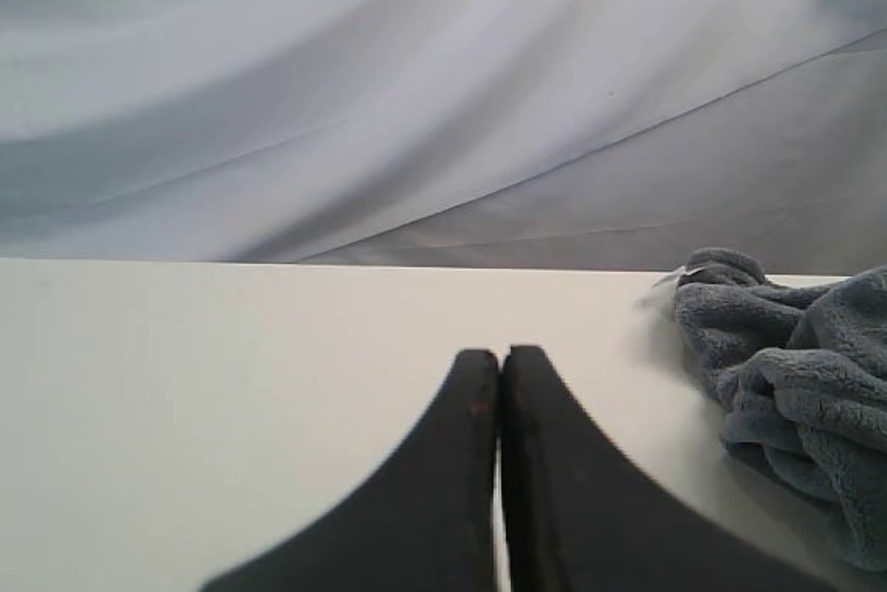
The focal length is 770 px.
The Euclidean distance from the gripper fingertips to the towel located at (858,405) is 16.1cm.
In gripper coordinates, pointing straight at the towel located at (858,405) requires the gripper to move down.
